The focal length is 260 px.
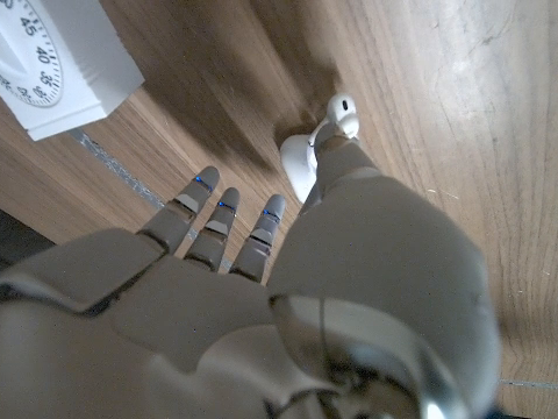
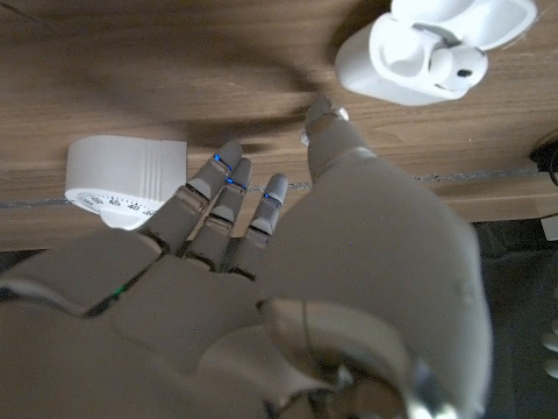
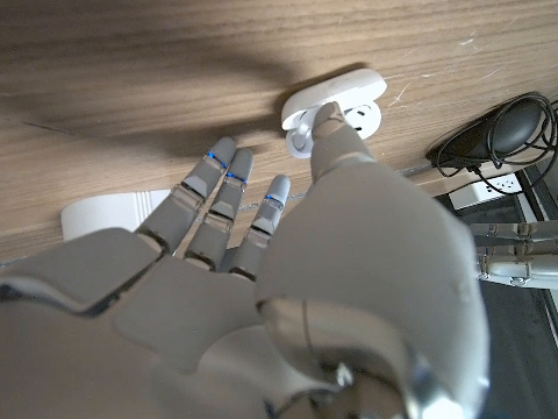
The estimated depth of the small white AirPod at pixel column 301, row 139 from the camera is 163 millimeters.
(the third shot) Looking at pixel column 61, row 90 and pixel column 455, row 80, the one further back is pixel column 455, row 80.
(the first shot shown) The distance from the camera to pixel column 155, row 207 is 282 millimeters.
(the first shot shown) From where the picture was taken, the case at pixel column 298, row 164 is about 184 millimeters away.
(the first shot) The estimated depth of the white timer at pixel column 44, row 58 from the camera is 132 millimeters.
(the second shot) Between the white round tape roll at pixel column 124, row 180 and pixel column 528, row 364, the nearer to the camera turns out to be the white round tape roll at pixel column 124, row 180.
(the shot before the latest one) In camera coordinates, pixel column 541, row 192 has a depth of 412 millimeters.
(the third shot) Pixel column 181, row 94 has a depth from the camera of 128 millimeters.
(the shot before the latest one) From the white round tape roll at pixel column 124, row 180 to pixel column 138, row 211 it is 25 millimeters.
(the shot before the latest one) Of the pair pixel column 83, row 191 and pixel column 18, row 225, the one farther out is pixel column 18, row 225.
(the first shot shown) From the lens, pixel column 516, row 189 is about 198 millimeters away.
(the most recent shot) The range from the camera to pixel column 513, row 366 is 751 millimeters.
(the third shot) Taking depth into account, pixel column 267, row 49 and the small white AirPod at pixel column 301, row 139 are 54 millimeters apart.
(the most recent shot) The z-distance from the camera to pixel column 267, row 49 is 121 millimeters.
